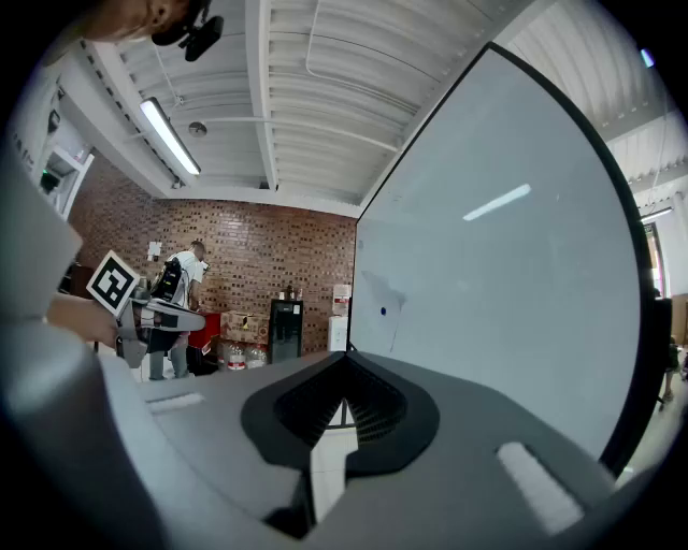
[request] camera to the spot at pixel (x=350, y=187) distance pls
A) 209 cm
B) 149 cm
[reply] A
[request] how far away is the spot at pixel (x=284, y=250) from the camera in this shot
A) 206 cm
B) 100 cm
[reply] A
[request] How far is the spot at pixel (x=284, y=250) located from the spot at pixel (x=217, y=285)?
A) 103 cm
B) 48 cm
C) 219 cm
D) 467 cm
[reply] A
[request] Which of the spot at pixel (x=217, y=285) and the spot at pixel (x=428, y=177) is at the greater distance from the camera?
A) the spot at pixel (x=428, y=177)
B) the spot at pixel (x=217, y=285)
[reply] B
[request] Which is the far one, the spot at pixel (x=442, y=133) or the spot at pixel (x=287, y=168)?
A) the spot at pixel (x=442, y=133)
B) the spot at pixel (x=287, y=168)
[reply] B
[request] From this vantage point, how far off is the spot at pixel (x=225, y=323)?
A) 99 cm
B) 159 cm
[reply] B
[request] How far off is the spot at pixel (x=442, y=133) from the spot at pixel (x=225, y=323)?
A) 230 cm
B) 123 cm
[reply] A
